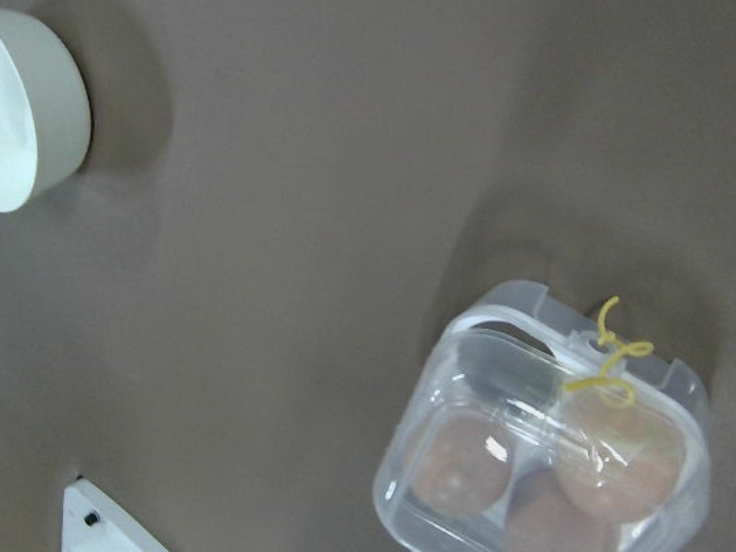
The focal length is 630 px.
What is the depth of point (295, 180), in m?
0.309
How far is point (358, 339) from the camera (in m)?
0.322
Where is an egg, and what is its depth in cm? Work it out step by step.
Location: (559, 544)
Edge pixels: (506, 527), (617, 527)
Size in pixels = 617 - 506 = 111 px
Real size ≈ 4.1 cm
Depth = focal length * real size / size in pixels = 630 * 4.1 / 111 = 23.3 cm
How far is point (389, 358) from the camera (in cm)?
31.6
